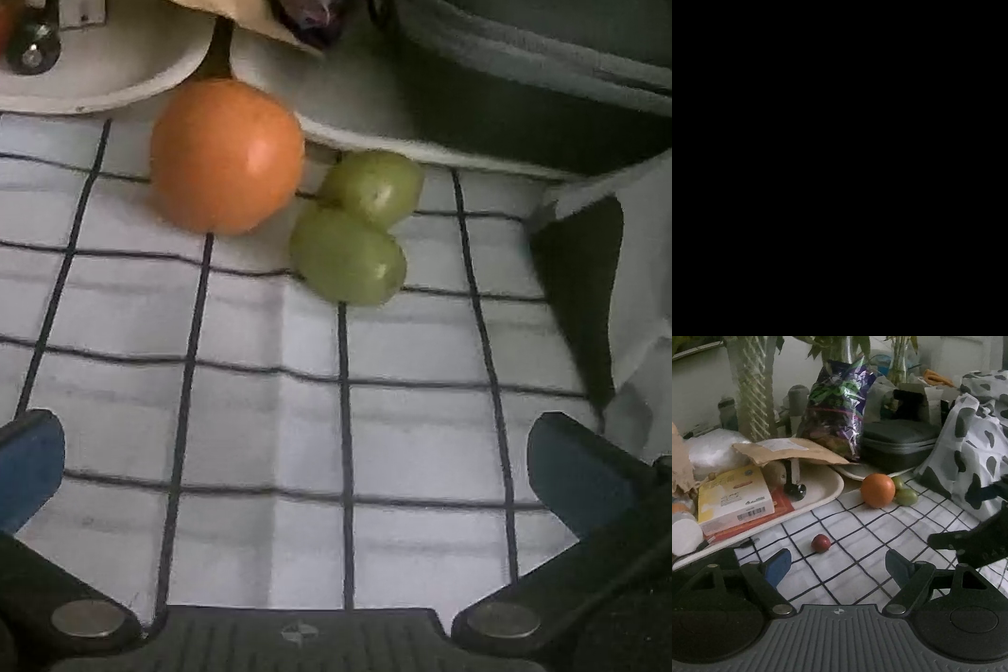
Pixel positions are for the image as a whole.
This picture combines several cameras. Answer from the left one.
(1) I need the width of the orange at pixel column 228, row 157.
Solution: It's about 51 millimetres across.
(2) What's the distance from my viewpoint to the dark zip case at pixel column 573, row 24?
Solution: Maybe 227 millimetres.
